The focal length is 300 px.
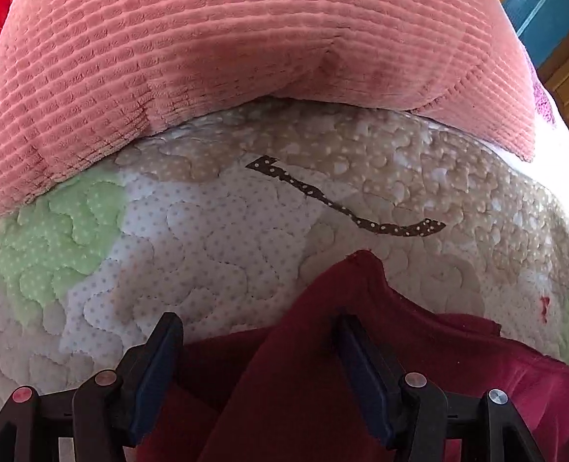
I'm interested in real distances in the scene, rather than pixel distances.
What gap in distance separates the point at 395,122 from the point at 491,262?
0.118 metres

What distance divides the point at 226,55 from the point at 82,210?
98 millimetres

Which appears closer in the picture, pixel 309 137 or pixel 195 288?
pixel 195 288

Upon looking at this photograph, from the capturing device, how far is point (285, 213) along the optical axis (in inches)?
5.74

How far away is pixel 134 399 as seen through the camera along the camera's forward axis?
0.062 meters

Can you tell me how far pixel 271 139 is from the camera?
160 mm

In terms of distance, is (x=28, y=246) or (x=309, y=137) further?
(x=309, y=137)

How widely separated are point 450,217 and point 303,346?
0.429 ft

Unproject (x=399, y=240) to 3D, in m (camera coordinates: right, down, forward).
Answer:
(0.063, 0.004, 0.158)

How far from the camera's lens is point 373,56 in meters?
0.122

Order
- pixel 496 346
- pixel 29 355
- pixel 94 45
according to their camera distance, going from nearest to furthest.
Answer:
1. pixel 94 45
2. pixel 29 355
3. pixel 496 346

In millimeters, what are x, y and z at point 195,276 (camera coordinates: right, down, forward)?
(-39, 20, 127)

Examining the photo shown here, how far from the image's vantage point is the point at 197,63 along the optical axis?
0.098 m

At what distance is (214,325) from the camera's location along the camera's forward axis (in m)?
0.123

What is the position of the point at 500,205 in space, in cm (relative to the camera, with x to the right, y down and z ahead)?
(17.3, -2.3, 19.7)

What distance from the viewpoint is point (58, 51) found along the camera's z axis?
0.073 m

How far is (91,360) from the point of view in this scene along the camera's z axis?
0.347 ft

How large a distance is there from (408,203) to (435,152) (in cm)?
6.0

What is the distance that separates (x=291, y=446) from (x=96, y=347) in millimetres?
93

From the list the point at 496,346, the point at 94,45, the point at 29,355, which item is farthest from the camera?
the point at 496,346

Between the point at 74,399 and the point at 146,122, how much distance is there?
4.40 inches

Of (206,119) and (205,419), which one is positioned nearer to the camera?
(205,419)

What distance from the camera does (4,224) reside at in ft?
0.373
